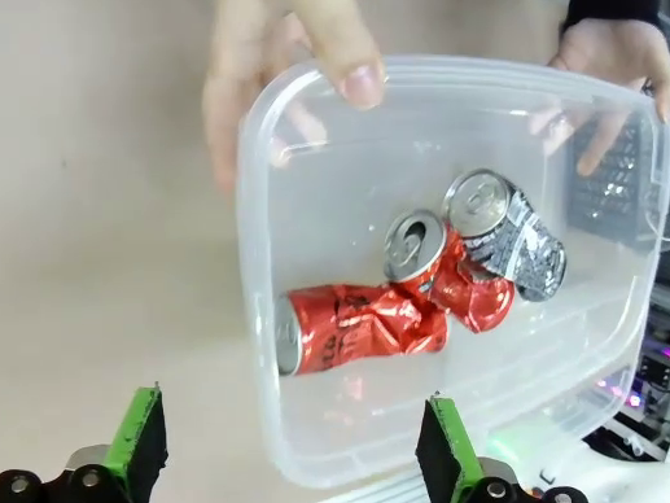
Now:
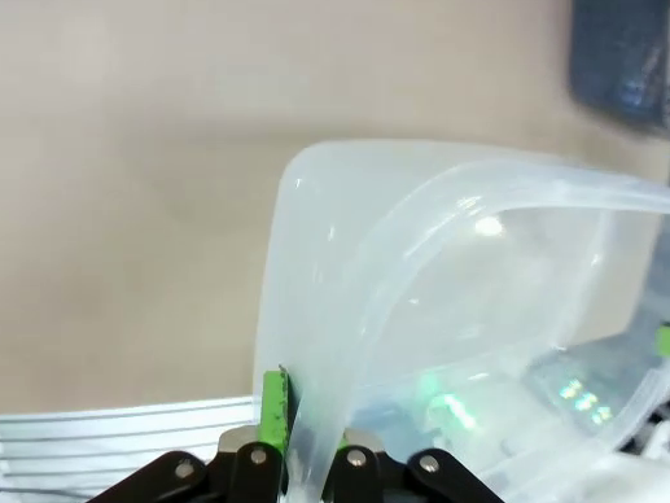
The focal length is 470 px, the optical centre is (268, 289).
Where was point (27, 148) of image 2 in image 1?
[206, 373]
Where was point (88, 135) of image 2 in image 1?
[247, 357]
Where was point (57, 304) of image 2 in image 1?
[236, 460]
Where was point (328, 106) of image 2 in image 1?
hidden
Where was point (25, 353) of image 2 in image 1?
[214, 494]
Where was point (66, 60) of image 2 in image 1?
[223, 311]
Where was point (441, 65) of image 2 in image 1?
hidden
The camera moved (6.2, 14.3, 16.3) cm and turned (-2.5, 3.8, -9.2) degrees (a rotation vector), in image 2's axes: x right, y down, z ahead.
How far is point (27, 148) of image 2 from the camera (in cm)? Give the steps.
Match in image 1: (206, 373)
Lens distortion: too large to triangulate
Depth ≈ 27.8 cm
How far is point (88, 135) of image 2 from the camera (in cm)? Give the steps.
Match in image 1: (247, 357)
Lens distortion: too large to triangulate
Depth ≈ 28.9 cm
